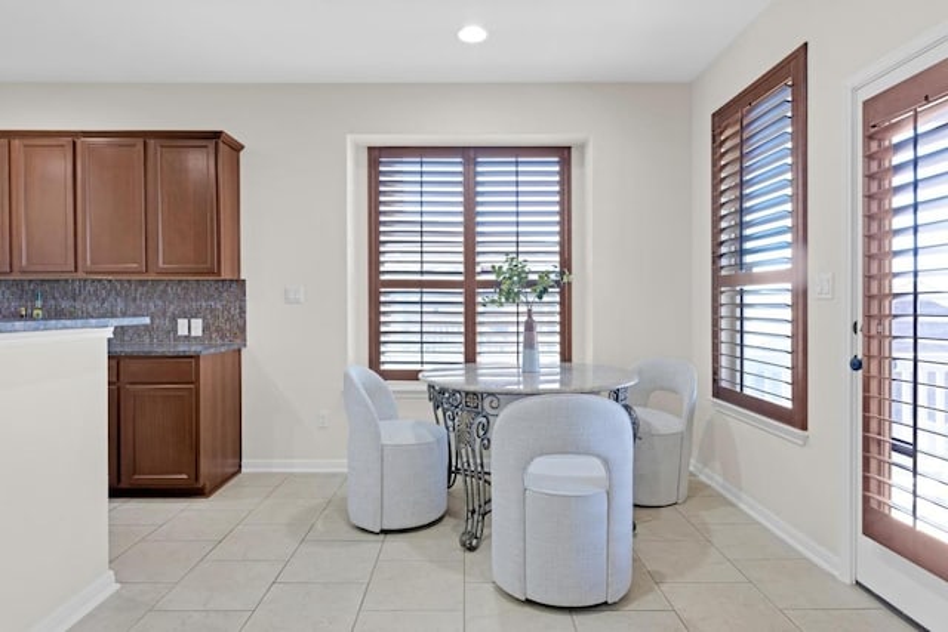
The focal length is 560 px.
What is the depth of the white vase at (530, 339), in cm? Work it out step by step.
Edges: (530, 306), (530, 373)
Physical size ≈ 39.1 cm
Size in pixels = 373 - 306 = 67 px
Depth = focal length · physical size / size in pixels = 560 · 39.1 / 67 = 326.8 cm
